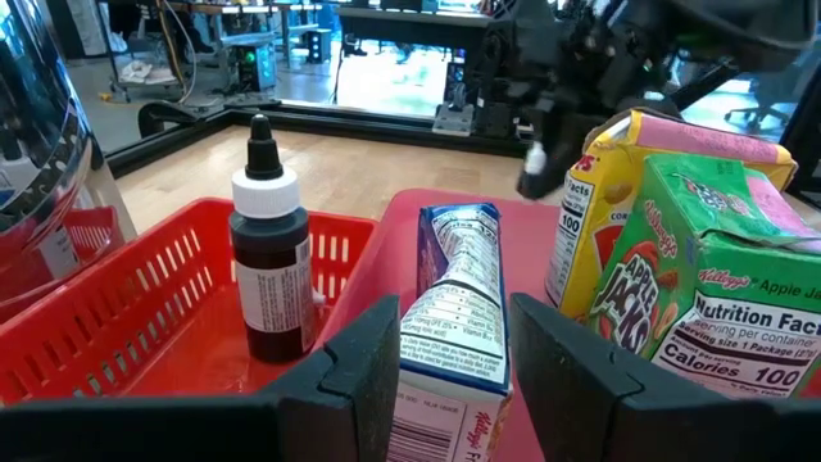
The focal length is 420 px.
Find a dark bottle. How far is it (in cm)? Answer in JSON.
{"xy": [270, 217], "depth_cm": 17.6}
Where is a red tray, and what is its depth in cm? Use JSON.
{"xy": [386, 275], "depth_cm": 22.2}
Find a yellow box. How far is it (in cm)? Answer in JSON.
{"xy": [639, 132], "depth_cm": 16.6}
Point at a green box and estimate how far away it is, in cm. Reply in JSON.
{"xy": [708, 300], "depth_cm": 10.4}
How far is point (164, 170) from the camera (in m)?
0.42
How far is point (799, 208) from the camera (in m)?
0.46
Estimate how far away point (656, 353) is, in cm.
12.0
